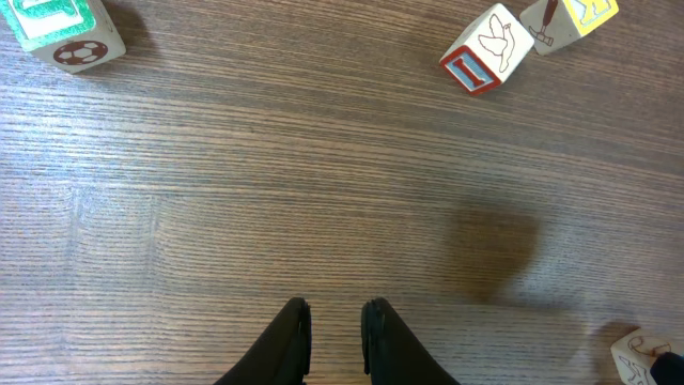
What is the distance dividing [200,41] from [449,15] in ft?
0.46

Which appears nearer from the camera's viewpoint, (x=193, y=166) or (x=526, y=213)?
(x=193, y=166)

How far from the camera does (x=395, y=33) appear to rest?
197mm

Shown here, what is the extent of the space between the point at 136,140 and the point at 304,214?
92mm

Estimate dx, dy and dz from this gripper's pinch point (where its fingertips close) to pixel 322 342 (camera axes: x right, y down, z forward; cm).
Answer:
(-1.0, 5.0, 9.9)

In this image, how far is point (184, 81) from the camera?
0.578ft

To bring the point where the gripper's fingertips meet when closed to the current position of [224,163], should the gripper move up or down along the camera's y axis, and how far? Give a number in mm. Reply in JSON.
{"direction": "up", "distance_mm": 49}

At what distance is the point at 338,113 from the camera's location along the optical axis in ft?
0.63

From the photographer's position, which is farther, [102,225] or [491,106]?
[491,106]

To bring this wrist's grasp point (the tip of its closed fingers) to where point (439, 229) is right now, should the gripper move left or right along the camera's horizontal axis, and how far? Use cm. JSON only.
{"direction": "right", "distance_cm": 5.9}

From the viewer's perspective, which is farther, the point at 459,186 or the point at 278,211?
the point at 459,186

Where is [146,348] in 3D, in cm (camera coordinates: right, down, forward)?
(-10.0, 8.0, 17.7)

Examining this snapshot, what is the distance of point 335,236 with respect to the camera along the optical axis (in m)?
0.19

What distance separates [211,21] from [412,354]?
0.18 meters

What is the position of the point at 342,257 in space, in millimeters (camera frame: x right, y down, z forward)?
(0, 36, 195)

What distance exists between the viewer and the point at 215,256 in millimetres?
182

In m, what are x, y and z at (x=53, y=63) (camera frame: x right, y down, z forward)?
(-0.128, -0.058, 0.152)

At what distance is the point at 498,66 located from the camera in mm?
177

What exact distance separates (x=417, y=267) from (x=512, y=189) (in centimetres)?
7.8

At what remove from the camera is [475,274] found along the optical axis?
0.21 m

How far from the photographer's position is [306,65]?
0.19 metres

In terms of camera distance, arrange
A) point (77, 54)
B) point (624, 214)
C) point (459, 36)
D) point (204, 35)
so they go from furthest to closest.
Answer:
point (624, 214) > point (459, 36) > point (204, 35) > point (77, 54)

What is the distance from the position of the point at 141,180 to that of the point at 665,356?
30.7 cm

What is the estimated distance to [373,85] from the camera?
0.641 feet

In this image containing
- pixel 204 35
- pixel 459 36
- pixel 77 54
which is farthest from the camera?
pixel 459 36

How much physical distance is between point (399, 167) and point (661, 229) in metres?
0.20

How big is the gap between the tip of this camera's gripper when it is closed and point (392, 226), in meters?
0.11
